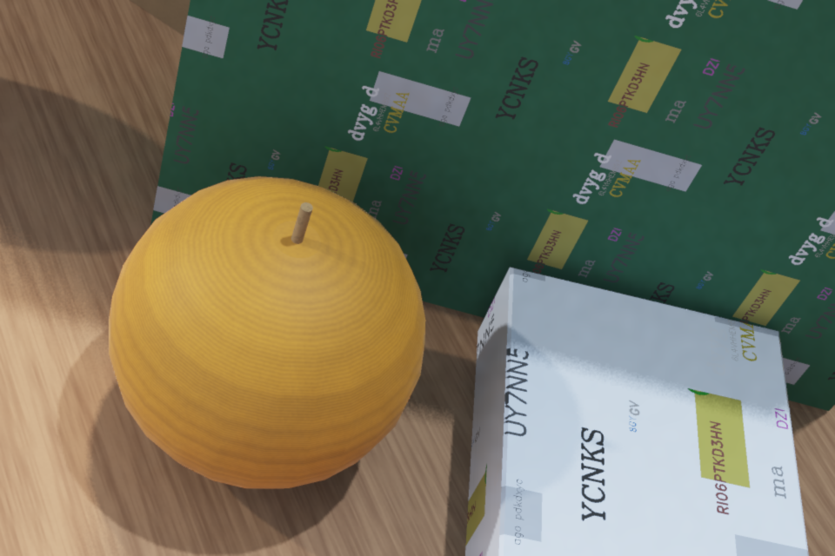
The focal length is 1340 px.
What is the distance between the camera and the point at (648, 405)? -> 324mm.
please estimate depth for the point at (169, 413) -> 277mm.
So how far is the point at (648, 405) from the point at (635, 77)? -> 80mm.
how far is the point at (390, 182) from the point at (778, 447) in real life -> 115mm.
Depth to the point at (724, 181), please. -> 318mm.
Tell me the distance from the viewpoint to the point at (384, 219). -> 342mm.
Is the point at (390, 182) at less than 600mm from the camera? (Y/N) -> Y.
